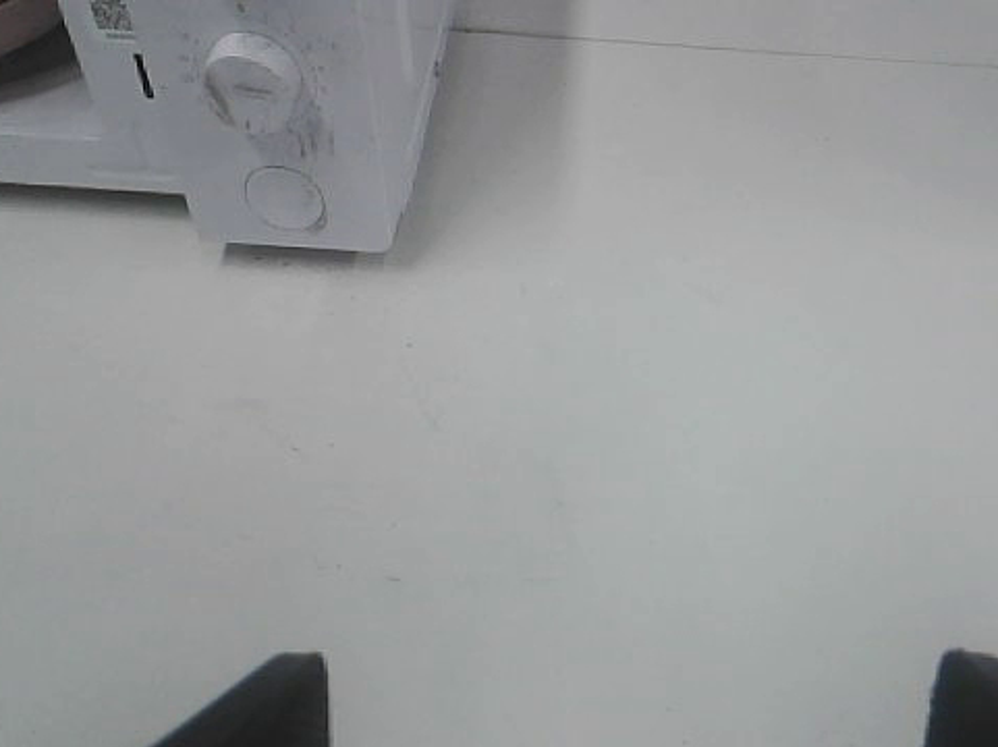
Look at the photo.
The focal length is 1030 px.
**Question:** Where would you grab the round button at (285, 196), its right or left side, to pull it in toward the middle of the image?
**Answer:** Right.

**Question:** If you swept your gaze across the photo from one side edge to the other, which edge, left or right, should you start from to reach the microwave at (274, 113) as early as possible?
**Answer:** Left.

